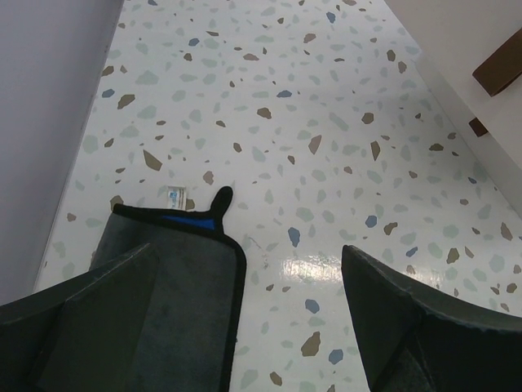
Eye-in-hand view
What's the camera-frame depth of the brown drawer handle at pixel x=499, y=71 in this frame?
19.5 centimeters
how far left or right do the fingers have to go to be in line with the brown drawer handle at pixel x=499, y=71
15.4 centimeters right
